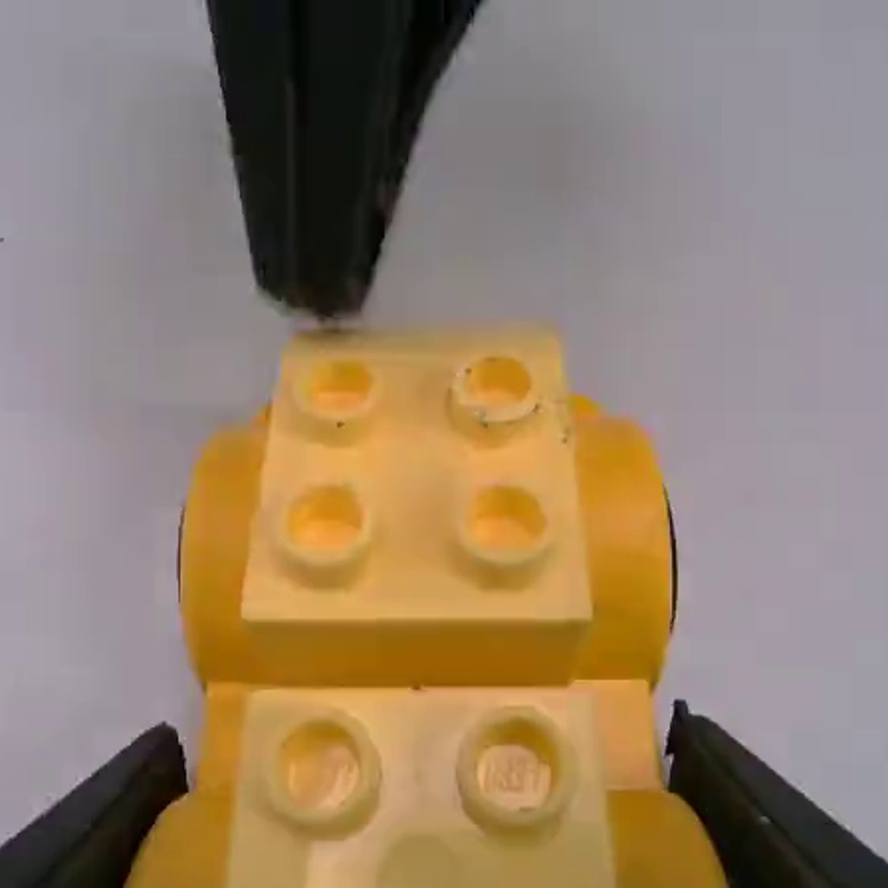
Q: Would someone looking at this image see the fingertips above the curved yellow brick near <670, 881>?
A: Yes
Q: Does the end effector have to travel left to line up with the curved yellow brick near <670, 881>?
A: No
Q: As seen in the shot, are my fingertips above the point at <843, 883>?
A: Yes
